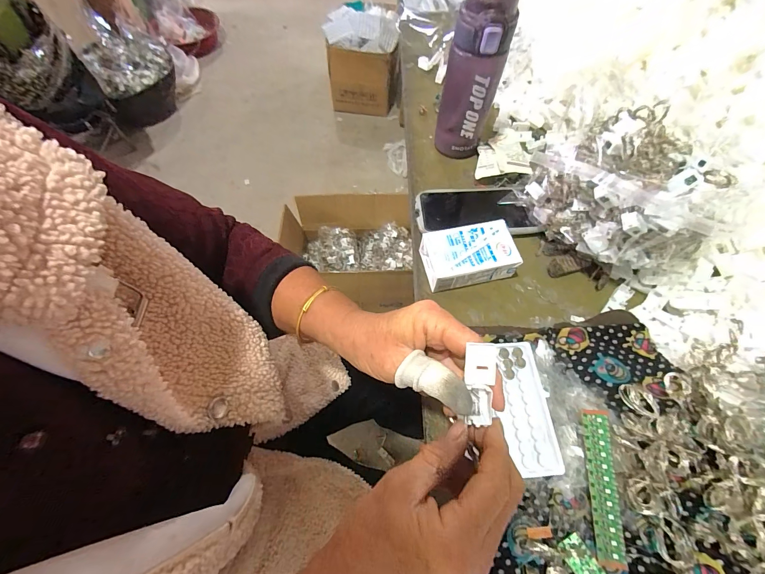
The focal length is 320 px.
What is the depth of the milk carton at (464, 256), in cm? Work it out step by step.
Endpoints: (423, 265), (516, 246)
True span ~ 12.0 cm
Span in pixels = sqrt((516 - 423)**2 + (265 - 246)**2) = 95 px
Distance from the camera = focal length * true span / span in pixels = 320 * 12.0 / 95 = 40.4 cm
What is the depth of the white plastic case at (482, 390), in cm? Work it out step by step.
Endpoints: (482, 342), (476, 427)
True span ~ 5.6 cm
Span in pixels = sqrt((482 - 476)**2 + (427 - 342)**2) = 85 px
Distance from the camera = focal length * true span / span in pixels = 320 * 5.6 / 85 = 21.1 cm
